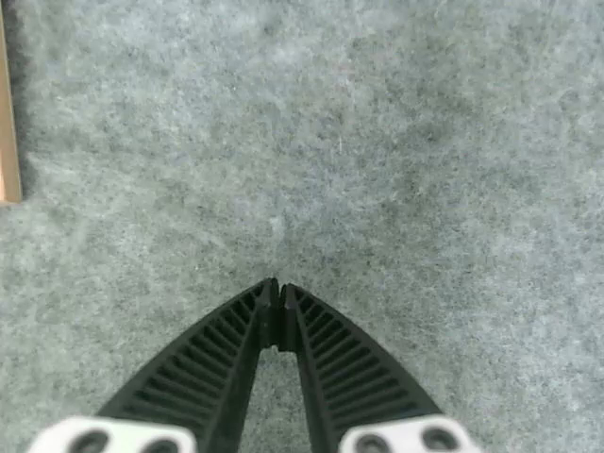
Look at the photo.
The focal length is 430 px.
The photo places point (145, 52) at a depth of 14 cm.
The segment joining point (85, 437) and point (446, 206) has a length of 12 cm.
Comparing point (184, 242) with point (427, 417), the object at greater depth is point (184, 242).
Straight-line distance, point (145, 52) to point (506, 149): 12 cm.
Point (459, 305) sits 14 cm from the camera.
Of point (85, 437) and point (506, 149), the camera is farther from point (506, 149).
